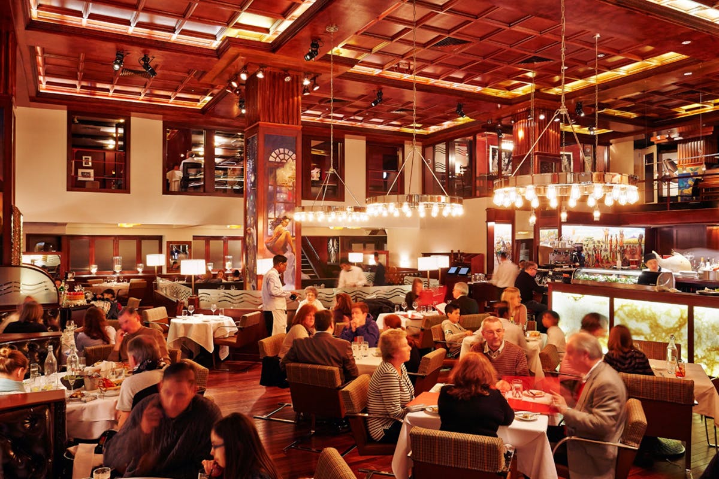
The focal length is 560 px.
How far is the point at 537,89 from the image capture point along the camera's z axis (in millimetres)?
12047

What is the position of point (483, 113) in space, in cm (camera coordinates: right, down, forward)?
(300, -304, 1357)

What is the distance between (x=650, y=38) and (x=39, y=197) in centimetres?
1261

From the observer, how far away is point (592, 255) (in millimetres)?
15727

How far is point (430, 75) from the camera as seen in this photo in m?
11.2

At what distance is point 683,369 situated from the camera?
4863mm

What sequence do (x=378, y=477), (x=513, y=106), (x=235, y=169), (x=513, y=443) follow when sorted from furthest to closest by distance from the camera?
(x=235, y=169) → (x=513, y=106) → (x=378, y=477) → (x=513, y=443)

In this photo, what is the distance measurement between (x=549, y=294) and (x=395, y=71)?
5287 mm

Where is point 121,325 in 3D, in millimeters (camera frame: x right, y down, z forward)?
(-2334, 843, 5512)

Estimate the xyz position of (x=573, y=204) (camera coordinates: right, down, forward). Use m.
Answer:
(2.37, -0.39, 6.25)

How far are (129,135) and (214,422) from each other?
12.4 m

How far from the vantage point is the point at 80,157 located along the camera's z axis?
543 inches

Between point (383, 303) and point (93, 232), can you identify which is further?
point (93, 232)

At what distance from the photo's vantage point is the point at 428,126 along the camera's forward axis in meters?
16.0

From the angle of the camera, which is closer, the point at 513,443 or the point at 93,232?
the point at 513,443

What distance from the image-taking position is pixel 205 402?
309 centimetres

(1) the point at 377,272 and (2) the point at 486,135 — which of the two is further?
(2) the point at 486,135

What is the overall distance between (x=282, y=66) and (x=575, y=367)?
7.66 m

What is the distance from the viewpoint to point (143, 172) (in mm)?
13945

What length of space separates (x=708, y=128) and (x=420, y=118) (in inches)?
278

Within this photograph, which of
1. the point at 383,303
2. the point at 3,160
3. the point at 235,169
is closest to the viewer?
the point at 3,160

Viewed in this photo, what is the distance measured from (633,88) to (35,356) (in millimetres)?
11223

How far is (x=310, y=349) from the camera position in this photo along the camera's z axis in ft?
17.2
